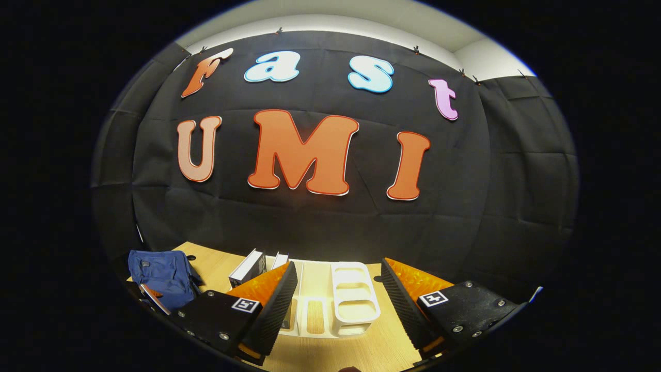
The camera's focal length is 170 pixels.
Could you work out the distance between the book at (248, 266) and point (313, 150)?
42.1 centimeters
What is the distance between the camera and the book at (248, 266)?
About 29.4 centimeters from the camera.
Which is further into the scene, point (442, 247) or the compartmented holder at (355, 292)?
Point (442, 247) is farther.
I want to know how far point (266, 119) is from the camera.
Point (266, 119) sits about 48.4 centimeters away.
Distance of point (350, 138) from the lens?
Maybe 52.1 centimeters.
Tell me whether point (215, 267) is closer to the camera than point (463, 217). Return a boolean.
True
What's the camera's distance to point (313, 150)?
I'd say 51.9 centimeters.
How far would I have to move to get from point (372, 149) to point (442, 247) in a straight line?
About 67.5 centimeters apart.
